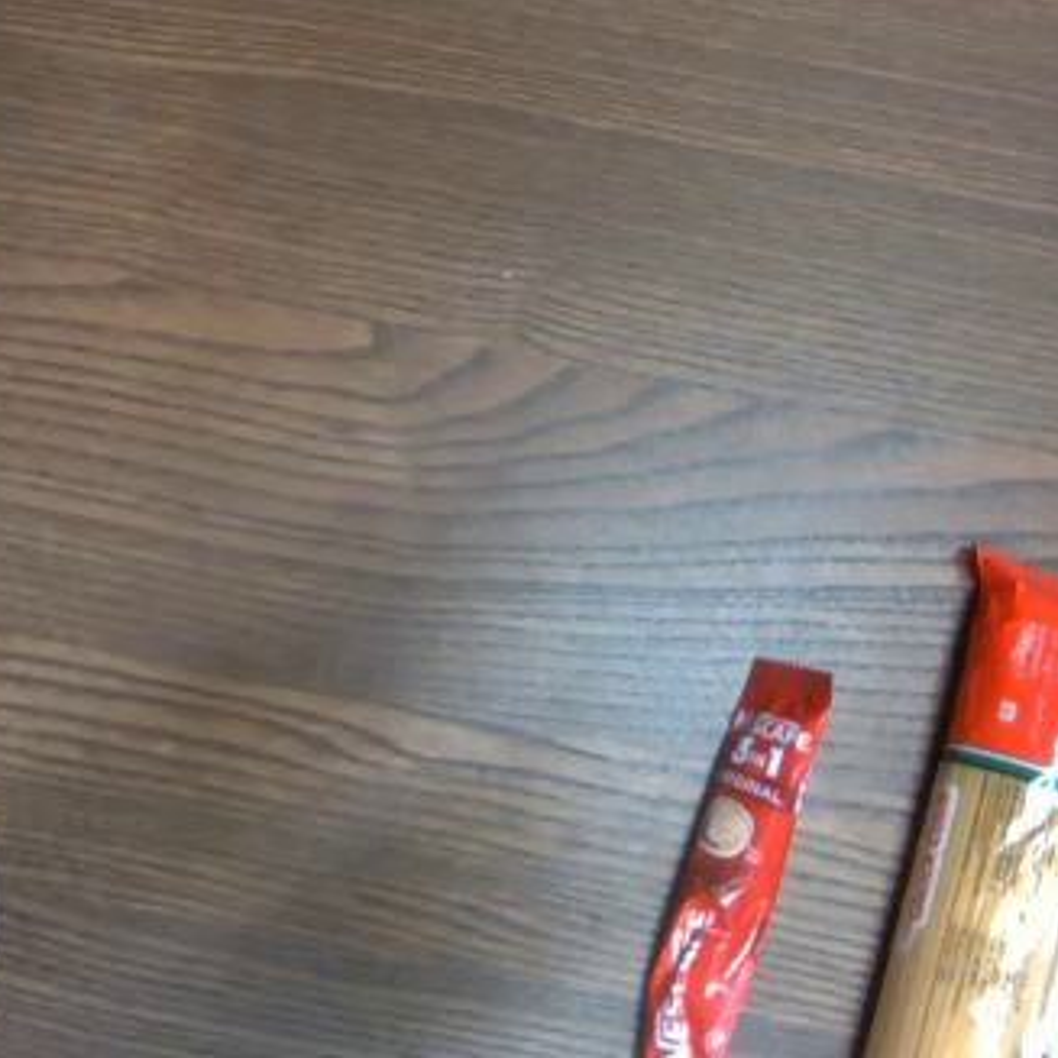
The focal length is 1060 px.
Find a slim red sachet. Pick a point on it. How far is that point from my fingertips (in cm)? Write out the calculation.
Where the fingertips would meet: at (521, 851), depth ≈ 9.5 cm
Slim red sachet: at (700, 978), depth ≈ 30.5 cm
Ahead = object depth − fingertip depth = 30.5 − 9.5 = 21.0 cm
Right of the fingertips ≈ 5.0 cm
Down from the fingertips ≈ 11.2 cm
Distance = √(ahead² + right² + down²) = √(21.0² + 5.0² + 11.2²) = 24.3 cm
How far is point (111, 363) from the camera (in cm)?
34.6
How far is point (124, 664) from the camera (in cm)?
32.5
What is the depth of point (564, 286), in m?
0.361
